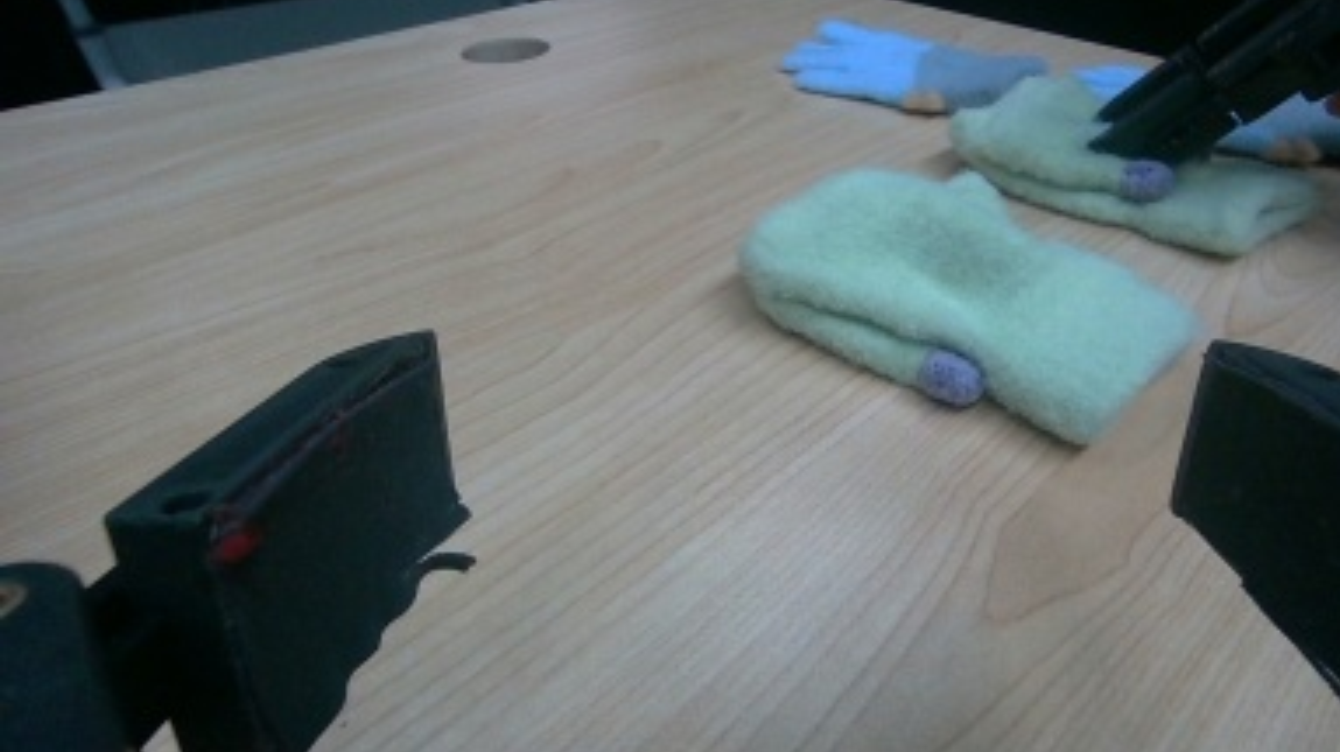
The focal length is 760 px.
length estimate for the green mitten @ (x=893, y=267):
10.5 cm
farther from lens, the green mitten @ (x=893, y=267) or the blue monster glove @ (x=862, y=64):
the blue monster glove
